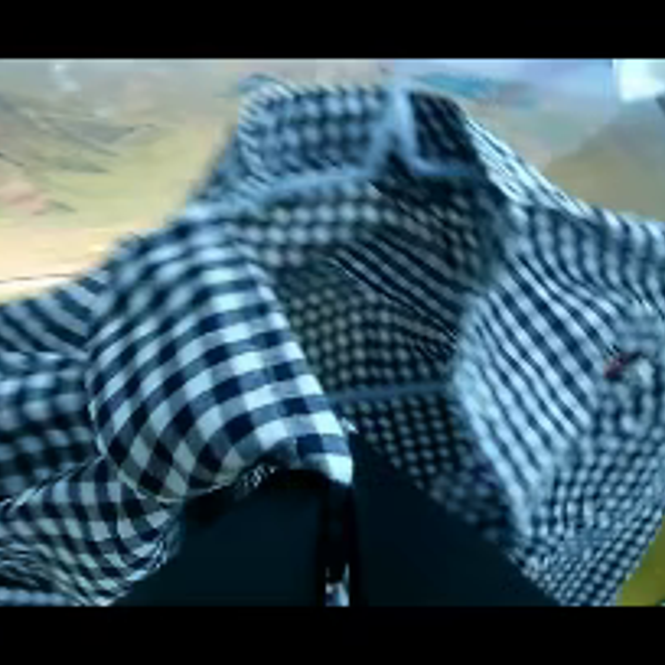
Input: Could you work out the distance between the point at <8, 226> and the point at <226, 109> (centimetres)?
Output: 22.3
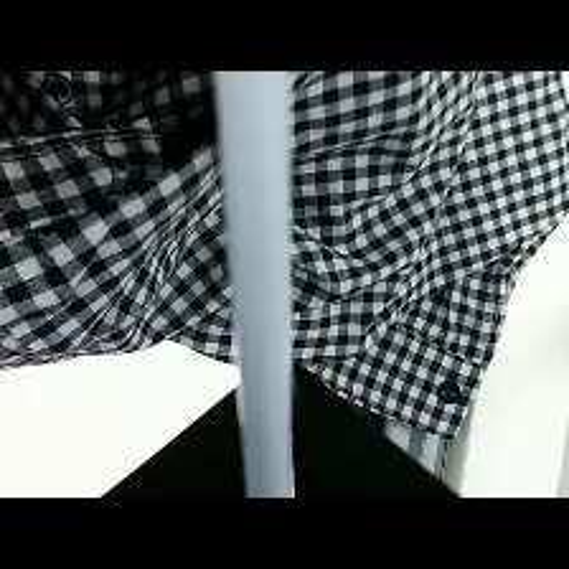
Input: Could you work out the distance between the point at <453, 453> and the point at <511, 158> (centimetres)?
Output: 15.3
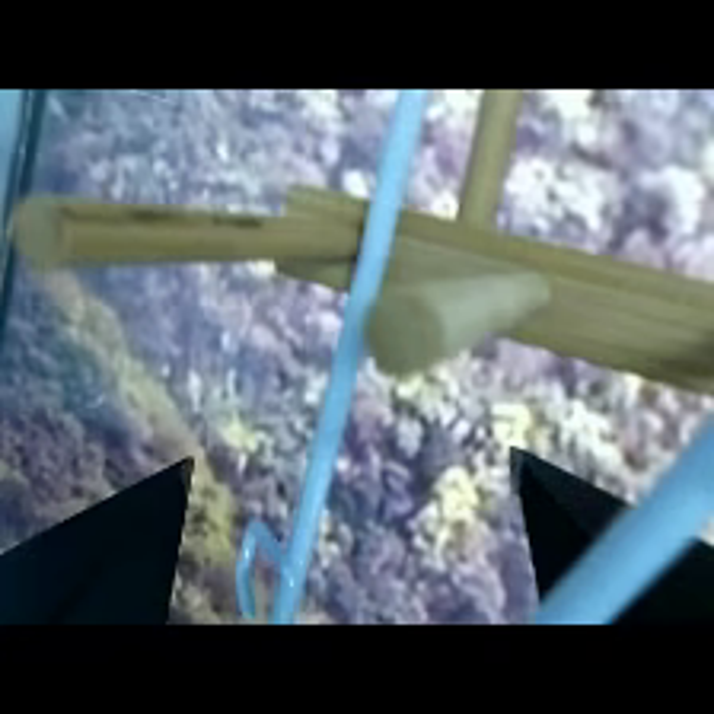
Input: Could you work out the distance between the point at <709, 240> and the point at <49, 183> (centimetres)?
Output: 15.7
